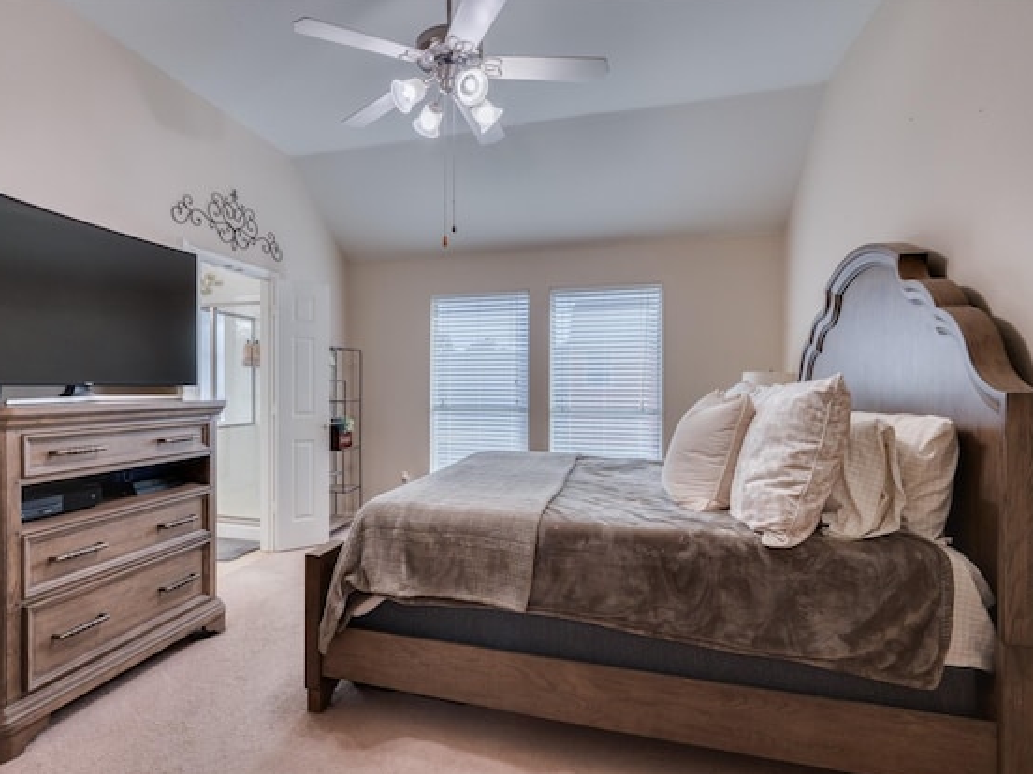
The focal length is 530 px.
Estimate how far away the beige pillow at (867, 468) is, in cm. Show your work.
Endpoints: (879, 417), (843, 539)
Actual span ≈ 37.9 cm
Span in the image = sqrt((879 - 843)^2 + (539 - 417)^2) = 127 px
Depth = focal length * actual span / span in the image = 530 * 37.9 / 127 = 158.2 cm
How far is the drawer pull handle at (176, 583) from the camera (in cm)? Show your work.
Endpoints: (159, 592), (198, 575)
Actual span ≈ 19.9 cm
Span in the image = sqrt((198 - 159)^2 + (592 - 575)^2) = 43 px
Depth = focal length * actual span / span in the image = 530 * 19.9 / 43 = 245.3 cm
